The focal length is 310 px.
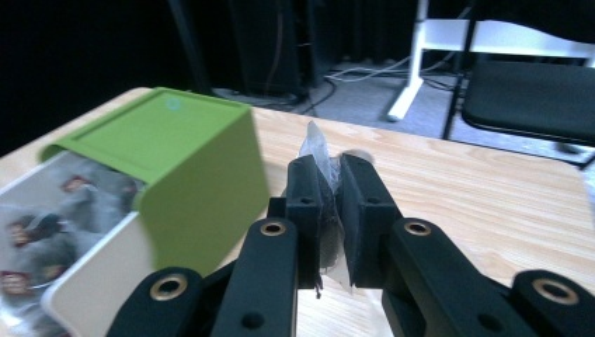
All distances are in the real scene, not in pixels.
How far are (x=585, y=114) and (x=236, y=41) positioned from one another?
132.9 cm

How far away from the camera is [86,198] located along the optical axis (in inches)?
9.67

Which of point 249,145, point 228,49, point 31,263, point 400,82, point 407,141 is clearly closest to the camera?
point 31,263

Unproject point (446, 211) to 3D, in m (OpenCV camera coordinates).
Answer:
(0.161, 0.046, 0.327)

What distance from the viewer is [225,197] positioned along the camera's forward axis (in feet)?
0.932

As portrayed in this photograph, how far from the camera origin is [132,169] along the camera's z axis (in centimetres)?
22.7

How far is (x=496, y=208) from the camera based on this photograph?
0.322 metres

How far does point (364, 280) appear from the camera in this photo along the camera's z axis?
82 millimetres

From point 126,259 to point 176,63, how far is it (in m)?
1.466

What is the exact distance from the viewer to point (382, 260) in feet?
0.258

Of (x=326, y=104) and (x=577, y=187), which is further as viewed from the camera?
(x=326, y=104)

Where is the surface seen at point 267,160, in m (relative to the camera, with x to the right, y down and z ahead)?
(-0.042, -0.010, 0.429)

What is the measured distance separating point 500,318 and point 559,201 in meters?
0.369

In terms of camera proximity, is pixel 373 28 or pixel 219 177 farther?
pixel 373 28

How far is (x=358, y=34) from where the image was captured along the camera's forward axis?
6.715 feet

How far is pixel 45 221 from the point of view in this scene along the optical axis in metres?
0.248

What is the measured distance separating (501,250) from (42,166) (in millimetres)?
425

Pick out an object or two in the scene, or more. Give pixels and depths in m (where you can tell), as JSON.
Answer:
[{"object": "box", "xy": [90, 295], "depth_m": 0.193}, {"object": "thin clear plastic wrapper", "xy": [319, 149]}]
